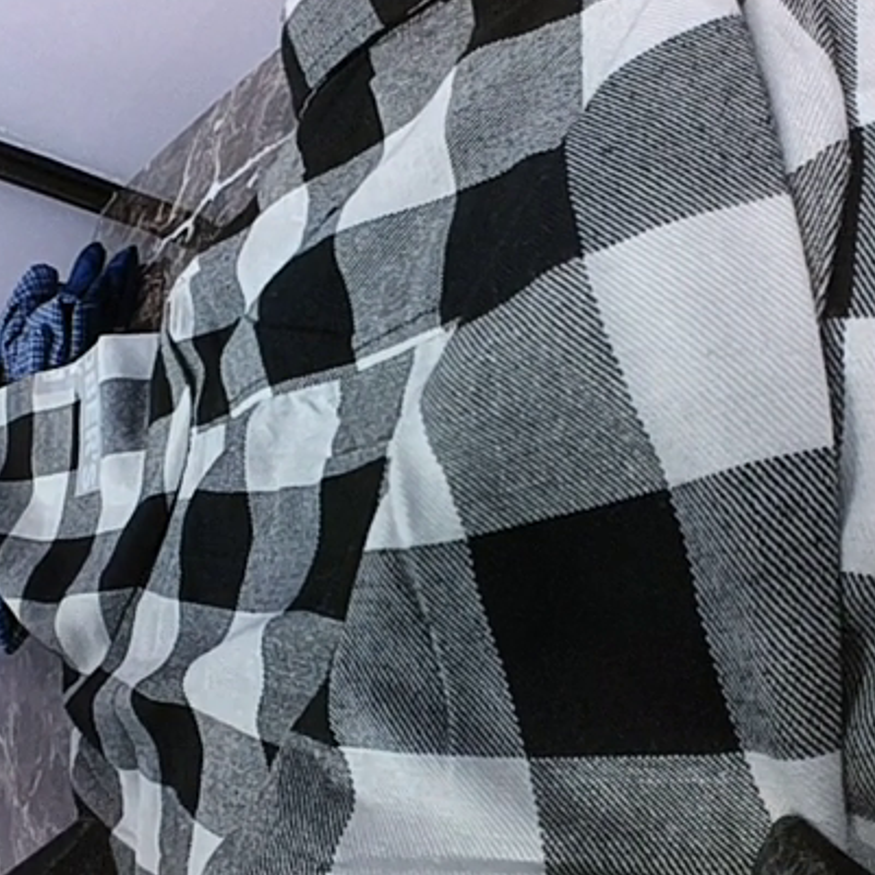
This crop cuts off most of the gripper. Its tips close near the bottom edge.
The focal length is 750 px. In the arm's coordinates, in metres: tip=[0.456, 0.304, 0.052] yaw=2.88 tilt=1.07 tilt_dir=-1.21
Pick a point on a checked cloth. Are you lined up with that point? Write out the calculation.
Checked cloth: pixel (564, 511)
Spot straight below the gripper: (547, 852)
Offset right in the picture ≈ 0.009 m
Offset up in the picture ≈ 0.054 m
Picture right, in the arm's axes = (cos(yaw), sin(yaw)) = (cos(2.88), sin(2.88)) = (-0.966, 0.259)
Picture up, in the arm's axes = (-sin(yaw), cos(yaw)) = (-0.259, -0.966)
Move = offset right * picture right + offset up * picture up = 0.009 * (-0.966, 0.259) + 0.054 * (-0.259, -0.966) = (-0.023, -0.050) m
Target = tip + move = (0.456, 0.304) + (-0.023, -0.050) = (0.433, 0.254) m
Length of the move = sqrt((-0.023)^2 + (-0.050)^2) = 0.055 m
Lined up (within 0.02 m)? 0.055 >= 0.02, so no
